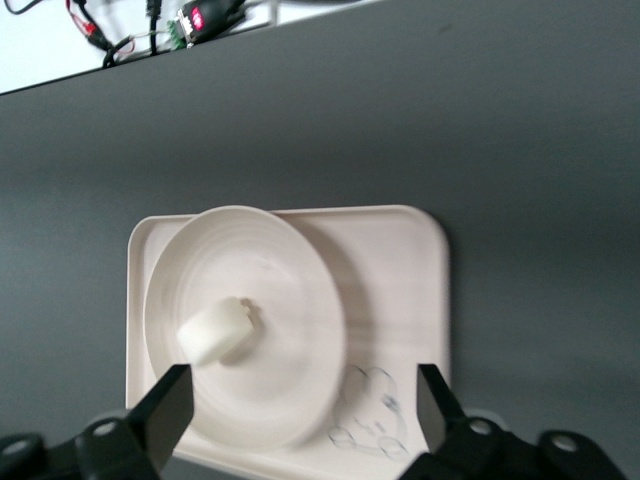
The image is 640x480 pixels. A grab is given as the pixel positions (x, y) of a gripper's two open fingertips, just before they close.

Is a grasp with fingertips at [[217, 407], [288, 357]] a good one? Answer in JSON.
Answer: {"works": false, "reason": "misses"}

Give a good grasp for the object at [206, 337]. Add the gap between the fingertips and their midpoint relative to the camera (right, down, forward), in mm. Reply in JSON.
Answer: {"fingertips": [[205, 303], [246, 353]], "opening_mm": 59, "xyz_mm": [-84, 74, 333]}

